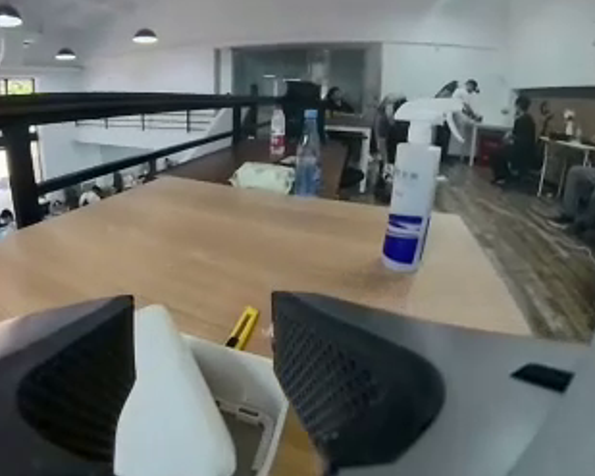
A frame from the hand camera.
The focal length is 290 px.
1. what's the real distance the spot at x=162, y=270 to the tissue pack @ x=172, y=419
29 cm
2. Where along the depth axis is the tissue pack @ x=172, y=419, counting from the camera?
13 cm
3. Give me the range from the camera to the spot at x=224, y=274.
41 cm
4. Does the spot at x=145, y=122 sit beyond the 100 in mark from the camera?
yep
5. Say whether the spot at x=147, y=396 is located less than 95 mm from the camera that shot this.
nope
